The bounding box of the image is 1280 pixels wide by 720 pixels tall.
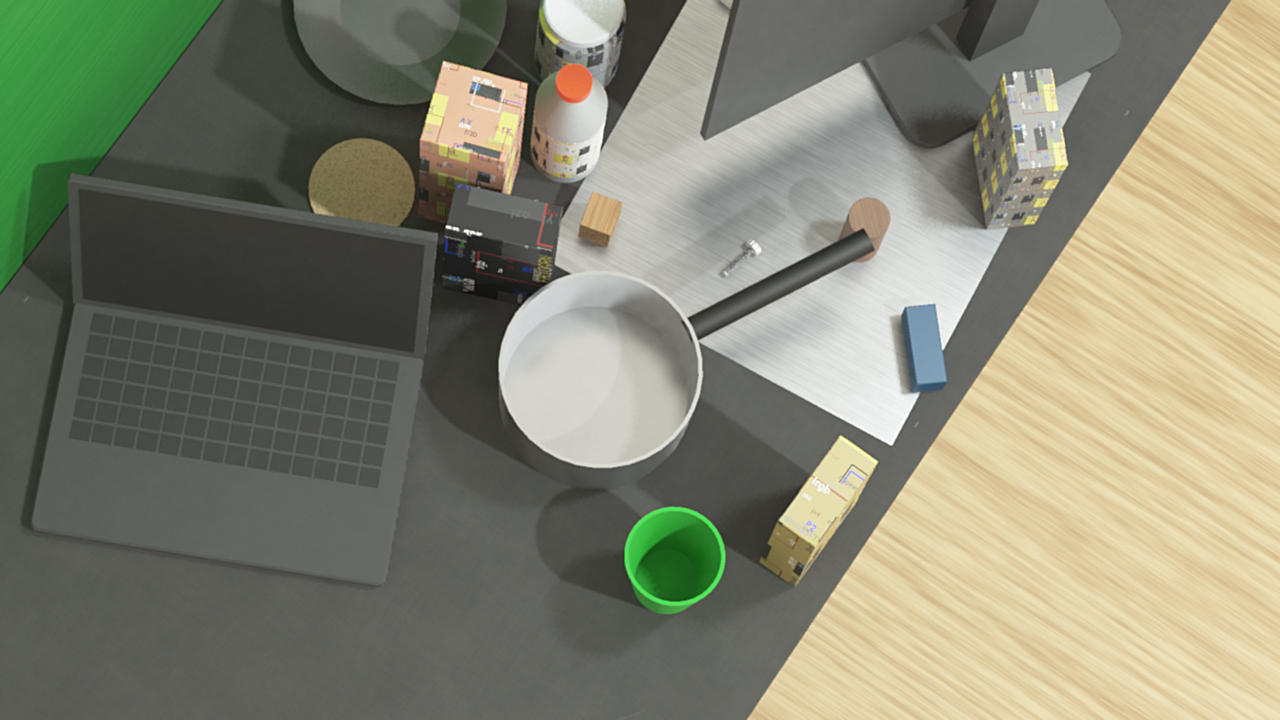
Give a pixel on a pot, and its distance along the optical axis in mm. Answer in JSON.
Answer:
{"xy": [621, 367], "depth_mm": 3239}

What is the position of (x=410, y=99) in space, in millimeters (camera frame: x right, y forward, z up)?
(-199, 3278, 226)

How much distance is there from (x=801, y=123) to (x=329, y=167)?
415 millimetres

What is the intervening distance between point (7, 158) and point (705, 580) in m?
0.67

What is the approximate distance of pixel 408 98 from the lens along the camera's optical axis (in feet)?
10.76

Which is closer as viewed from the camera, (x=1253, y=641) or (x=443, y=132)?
(x=443, y=132)

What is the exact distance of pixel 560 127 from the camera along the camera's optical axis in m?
3.15

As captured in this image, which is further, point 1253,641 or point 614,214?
point 1253,641

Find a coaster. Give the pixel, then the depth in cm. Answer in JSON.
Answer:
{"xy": [362, 183], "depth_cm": 326.7}

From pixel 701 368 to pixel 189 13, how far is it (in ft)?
1.77

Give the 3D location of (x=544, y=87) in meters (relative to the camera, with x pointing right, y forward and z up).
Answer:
(-0.080, 3.158, 0.228)

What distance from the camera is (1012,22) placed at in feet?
10.74

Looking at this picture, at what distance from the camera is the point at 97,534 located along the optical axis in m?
3.17

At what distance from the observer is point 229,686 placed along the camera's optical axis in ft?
10.34

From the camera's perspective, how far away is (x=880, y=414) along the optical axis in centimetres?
324.7

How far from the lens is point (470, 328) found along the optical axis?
324.4 cm

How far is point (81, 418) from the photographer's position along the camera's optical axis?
10.466 feet

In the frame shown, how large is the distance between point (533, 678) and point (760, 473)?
0.865 ft
